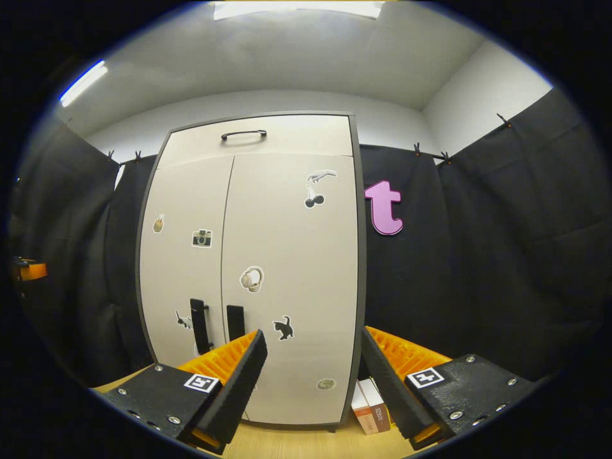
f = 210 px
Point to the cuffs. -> Not in this picture
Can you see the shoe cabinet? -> Yep
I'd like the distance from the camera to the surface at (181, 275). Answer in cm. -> 38 centimetres
